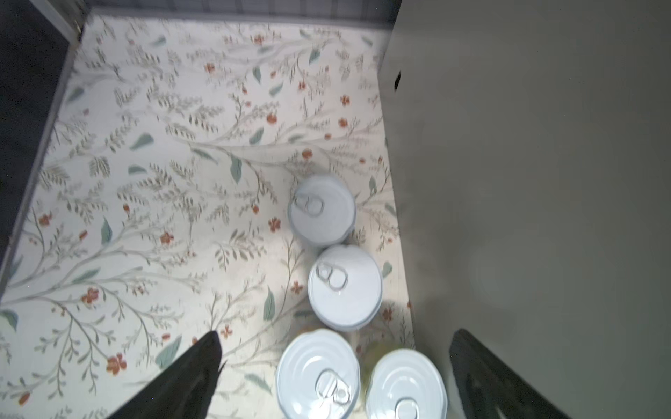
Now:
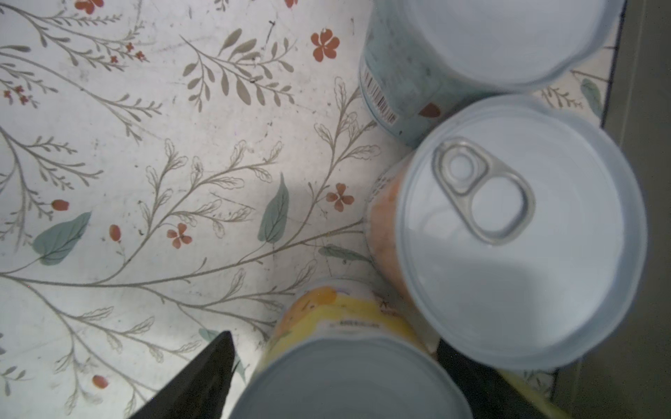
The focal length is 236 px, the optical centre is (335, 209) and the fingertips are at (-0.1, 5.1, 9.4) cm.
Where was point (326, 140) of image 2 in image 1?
[285, 264]
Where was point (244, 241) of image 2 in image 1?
[257, 324]
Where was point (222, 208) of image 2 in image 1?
[244, 311]
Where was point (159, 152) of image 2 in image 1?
[210, 295]
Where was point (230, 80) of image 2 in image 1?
[236, 252]
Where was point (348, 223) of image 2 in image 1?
[303, 298]
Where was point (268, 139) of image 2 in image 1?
[259, 272]
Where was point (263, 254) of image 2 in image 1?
[267, 327]
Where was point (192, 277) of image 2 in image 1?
[236, 350]
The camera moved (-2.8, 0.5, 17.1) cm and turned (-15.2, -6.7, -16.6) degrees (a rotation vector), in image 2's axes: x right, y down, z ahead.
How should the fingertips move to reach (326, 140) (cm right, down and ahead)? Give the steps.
In image 1: (285, 264)
Lens distortion: small, but non-square pixels can throw off triangulation
Estimated depth ~ 12.9 cm
Right of the camera ~ -0.5 cm
Down from the camera ~ -3.5 cm
From the fingertips = (right, down, depth) - fingertips = (-0.5, -3.5, 12.9) - (-0.1, 5.1, 9.4) = (-0.4, -8.6, 3.5) cm
Between the fingers? no
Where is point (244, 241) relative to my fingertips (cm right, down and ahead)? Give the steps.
In image 1: (257, 324)
Lens distortion: small, but non-square pixels can throw off triangulation
Estimated depth ~ 12.6 cm
Right of the camera = (x - centre x) * depth / focal length = (244 - 335) * 12.6 / 236 = -4.9 cm
Down from the camera = (y - centre y) * depth / focal length = (241 - 209) * 12.6 / 236 = 1.7 cm
From the fingertips = (right, down, depth) - fingertips = (-4.9, 1.7, 12.6) - (-0.1, 5.1, 9.4) = (-4.8, -3.4, 3.2) cm
Between the fingers? no
